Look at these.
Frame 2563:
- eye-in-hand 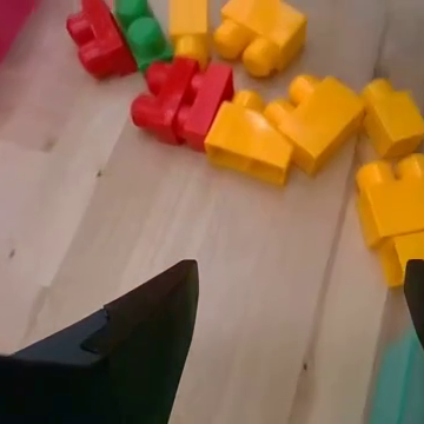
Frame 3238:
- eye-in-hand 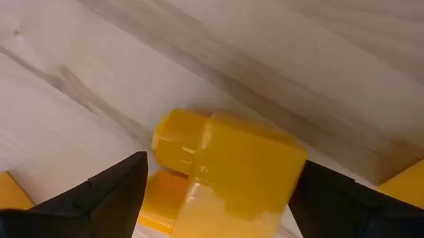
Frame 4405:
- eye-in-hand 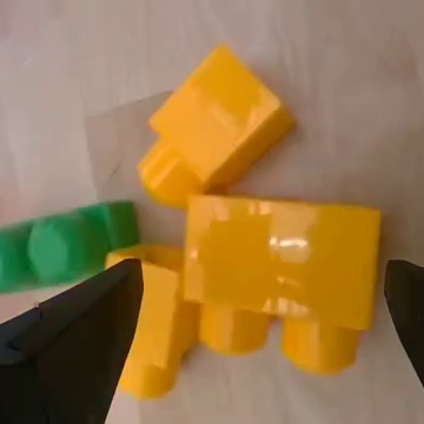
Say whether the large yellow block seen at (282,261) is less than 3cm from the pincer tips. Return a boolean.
True

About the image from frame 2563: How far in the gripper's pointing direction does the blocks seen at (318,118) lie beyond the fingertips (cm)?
19.7cm.

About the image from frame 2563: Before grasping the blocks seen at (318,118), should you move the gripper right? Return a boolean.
True

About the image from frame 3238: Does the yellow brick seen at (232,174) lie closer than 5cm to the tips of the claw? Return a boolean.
True

